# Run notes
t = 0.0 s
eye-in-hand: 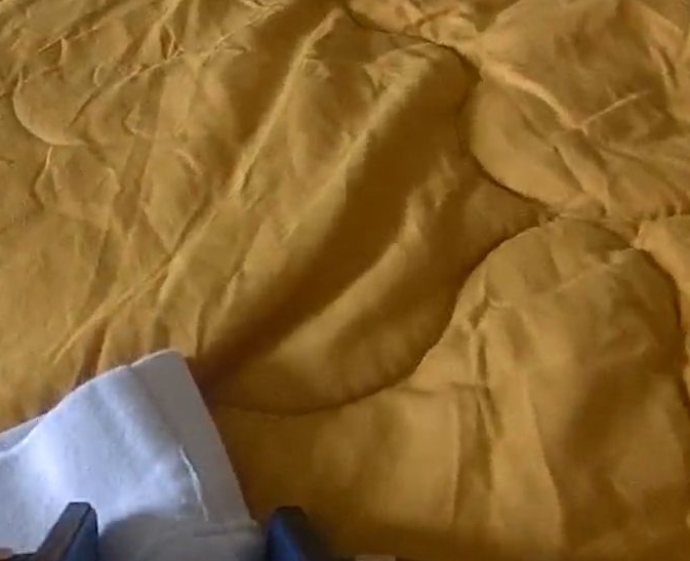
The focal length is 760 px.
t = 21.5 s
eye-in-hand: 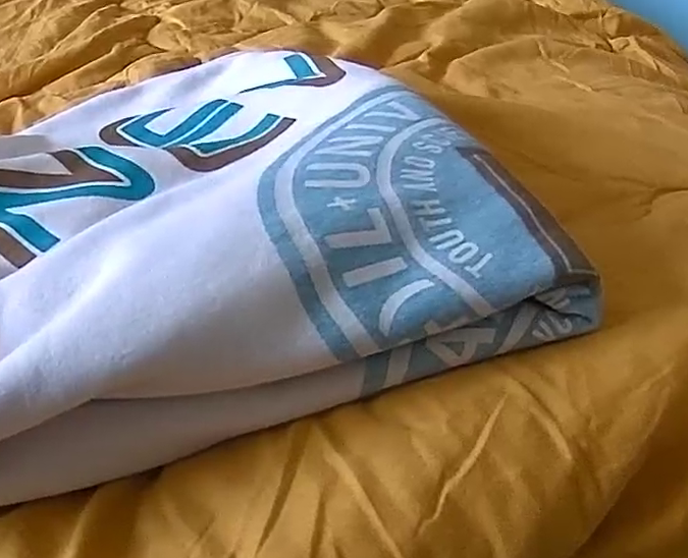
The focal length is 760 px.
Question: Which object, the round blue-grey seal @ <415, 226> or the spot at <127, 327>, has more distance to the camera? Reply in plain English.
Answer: The round blue-grey seal @ <415, 226>, it's more distant.

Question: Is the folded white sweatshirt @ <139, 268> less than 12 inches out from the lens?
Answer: yes

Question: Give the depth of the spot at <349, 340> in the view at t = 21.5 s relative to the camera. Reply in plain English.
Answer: It's 8.2 inches away.

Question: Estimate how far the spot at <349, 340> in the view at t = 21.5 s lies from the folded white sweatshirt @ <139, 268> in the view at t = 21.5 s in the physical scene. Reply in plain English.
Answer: They're about 2.4 inches apart.

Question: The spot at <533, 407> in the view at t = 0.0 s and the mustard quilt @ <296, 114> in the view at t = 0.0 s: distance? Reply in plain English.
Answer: ~5.1 inches

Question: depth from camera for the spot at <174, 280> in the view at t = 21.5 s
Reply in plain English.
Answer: The depth is 8.1 inches.

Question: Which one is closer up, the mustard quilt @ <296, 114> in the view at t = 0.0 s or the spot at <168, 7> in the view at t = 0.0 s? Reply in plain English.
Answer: I'd say the mustard quilt @ <296, 114> in the view at t = 0.0 s.

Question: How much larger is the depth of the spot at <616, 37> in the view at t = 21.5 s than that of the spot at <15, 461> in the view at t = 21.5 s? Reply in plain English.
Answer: Roughly 16.6 inches farther from the camera.

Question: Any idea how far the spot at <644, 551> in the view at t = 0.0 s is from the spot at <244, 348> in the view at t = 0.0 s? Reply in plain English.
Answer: The distance is about 4.1 inches.

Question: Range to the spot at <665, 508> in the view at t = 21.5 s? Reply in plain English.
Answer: Its depth is about 8.5 inches.

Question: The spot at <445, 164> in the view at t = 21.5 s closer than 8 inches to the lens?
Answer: no

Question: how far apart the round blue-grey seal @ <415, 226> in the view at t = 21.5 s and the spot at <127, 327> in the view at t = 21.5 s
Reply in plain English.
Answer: It's about 3.6 inches.

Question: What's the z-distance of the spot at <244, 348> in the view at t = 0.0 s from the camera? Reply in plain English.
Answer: It's 7.3 inches away.

